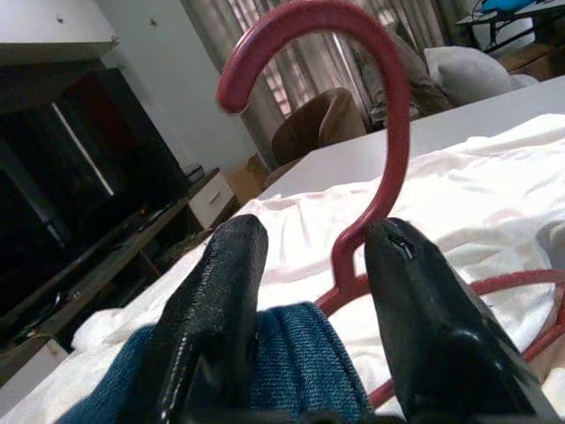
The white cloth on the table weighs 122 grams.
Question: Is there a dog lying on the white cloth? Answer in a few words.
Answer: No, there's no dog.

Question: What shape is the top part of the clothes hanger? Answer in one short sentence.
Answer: It curves round like a question mark.

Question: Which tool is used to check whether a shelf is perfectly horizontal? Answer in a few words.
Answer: A spirit level

Question: Please tell me whether the hook stem @ x=401, y=123 or pixel x=308, y=404 is farther from the camera.
Answer: the hook stem @ x=401, y=123

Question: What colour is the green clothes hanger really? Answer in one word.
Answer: Red

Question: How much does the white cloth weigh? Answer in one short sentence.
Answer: The white cloth weighs 122 grams.

